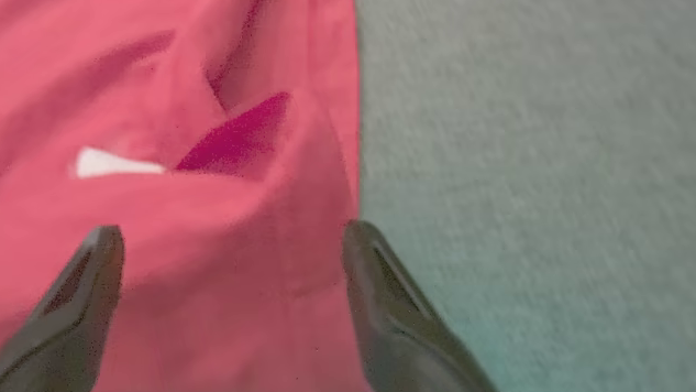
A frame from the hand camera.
the depth at the point at 630,235? roughly 15.7 cm
The point at 541,1 nearer to the lens than the point at 156,389? Write 1 for yes and 0 for no. 0
Checking: how far is the point at 652,41 from my camera right now? roughly 19.7 cm
Looking from the camera, how much further away is the point at 225,60 than the point at 468,235? roughly 2.7 cm
